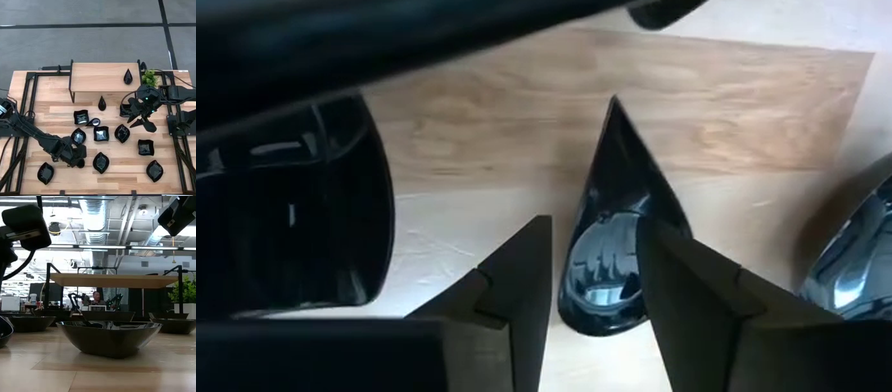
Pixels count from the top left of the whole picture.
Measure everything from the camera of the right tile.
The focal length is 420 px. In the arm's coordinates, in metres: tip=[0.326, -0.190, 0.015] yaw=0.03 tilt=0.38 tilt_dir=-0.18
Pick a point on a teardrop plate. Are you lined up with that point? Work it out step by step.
Teardrop plate: pixel (611, 244)
Going straight down, the gripper lands at: (580, 215)
Offset right in the picture ≈ 0.011 m
Offset up in the picture ≈ -0.012 m
Picture right, in the arm's axes = (cos(yaw), sin(yaw)) = (cos(0.03), sin(0.03)) = (1.000, 0.030)
Picture up, in the arm's axes = (-sin(yaw), cos(yaw)) = (-0.030, 1.000)
Move = offset right · picture right + offset up · picture up = 0.011 · (1.000, 0.030) + (-0.012) · (-0.030, 1.000) = (0.011, -0.012) m
New position = tip + move = (0.326, -0.190) + (0.011, -0.012) = (0.337, -0.202) m
Distance to move = √(0.011² + (-0.012)²) = 0.016 m
Lined up (within 0.02 m)? 0.016 < 0.02, so yes
